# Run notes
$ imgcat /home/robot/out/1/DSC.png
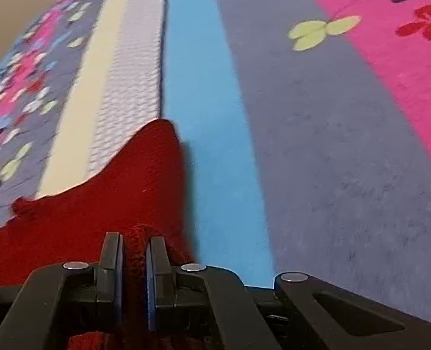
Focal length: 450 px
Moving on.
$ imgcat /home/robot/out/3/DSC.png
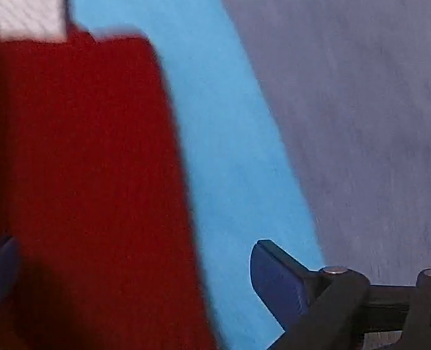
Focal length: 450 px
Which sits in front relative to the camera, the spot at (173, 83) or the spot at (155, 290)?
the spot at (155, 290)
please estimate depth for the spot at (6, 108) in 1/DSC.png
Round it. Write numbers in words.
thirty-seven inches
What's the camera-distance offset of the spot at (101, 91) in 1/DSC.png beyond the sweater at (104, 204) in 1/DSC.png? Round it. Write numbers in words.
eleven inches
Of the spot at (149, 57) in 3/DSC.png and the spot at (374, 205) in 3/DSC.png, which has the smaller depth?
the spot at (374, 205) in 3/DSC.png
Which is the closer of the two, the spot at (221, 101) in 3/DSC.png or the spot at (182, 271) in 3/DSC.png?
the spot at (182, 271) in 3/DSC.png
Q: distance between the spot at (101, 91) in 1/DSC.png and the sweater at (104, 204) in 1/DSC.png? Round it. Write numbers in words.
thirteen inches
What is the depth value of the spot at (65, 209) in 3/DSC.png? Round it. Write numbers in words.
seven inches
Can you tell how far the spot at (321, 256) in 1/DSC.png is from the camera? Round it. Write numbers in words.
eleven inches
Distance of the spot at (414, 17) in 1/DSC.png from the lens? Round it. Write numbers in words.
fifteen inches
